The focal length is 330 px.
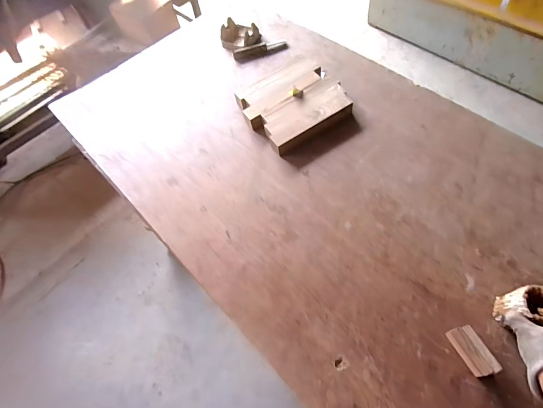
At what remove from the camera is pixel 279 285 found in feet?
2.309

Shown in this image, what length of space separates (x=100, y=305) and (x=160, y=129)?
93.2 centimetres

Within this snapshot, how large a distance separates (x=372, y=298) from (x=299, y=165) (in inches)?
14.70

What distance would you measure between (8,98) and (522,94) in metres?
3.117

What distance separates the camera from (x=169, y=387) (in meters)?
1.313

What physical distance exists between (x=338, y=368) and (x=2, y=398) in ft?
4.907

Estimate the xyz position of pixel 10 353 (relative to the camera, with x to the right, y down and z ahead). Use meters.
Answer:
(-1.124, 0.643, 1.461)

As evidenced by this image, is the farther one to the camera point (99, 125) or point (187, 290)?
point (187, 290)

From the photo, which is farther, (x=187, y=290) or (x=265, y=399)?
(x=187, y=290)

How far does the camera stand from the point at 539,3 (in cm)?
147.2

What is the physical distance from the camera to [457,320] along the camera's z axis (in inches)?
24.87

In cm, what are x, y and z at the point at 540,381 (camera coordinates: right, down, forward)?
(38.8, 25.5, 46.0)

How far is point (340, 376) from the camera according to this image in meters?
0.606

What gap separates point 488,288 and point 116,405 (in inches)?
53.19

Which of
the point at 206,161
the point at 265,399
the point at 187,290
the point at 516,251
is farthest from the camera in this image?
the point at 187,290

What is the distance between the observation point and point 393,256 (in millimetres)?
717

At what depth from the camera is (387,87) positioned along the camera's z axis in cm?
93.9

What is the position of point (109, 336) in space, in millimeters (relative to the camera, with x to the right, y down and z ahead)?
(-679, 556, 1404)

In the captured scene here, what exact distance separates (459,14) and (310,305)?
189.3 cm

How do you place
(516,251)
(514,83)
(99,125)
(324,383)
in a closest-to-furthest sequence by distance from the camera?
1. (324,383)
2. (516,251)
3. (99,125)
4. (514,83)

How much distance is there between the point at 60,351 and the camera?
141.2cm

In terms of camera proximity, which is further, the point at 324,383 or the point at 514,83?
the point at 514,83

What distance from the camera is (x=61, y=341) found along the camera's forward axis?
1.430 metres
